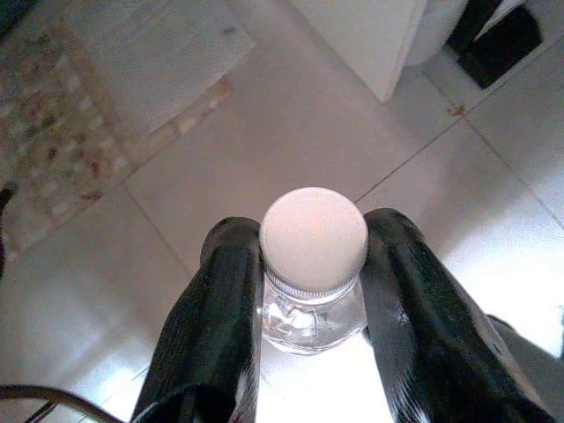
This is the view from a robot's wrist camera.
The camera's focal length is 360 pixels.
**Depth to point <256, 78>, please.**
27.6 inches or so.

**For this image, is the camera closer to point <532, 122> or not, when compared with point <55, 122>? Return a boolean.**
True

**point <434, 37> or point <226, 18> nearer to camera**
Point <434, 37> is the nearer one.

